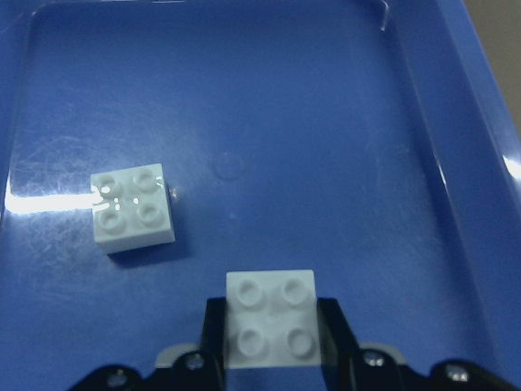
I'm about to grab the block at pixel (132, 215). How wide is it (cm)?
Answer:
3.2 centimeters.
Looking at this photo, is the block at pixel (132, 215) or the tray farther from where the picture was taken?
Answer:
The tray.
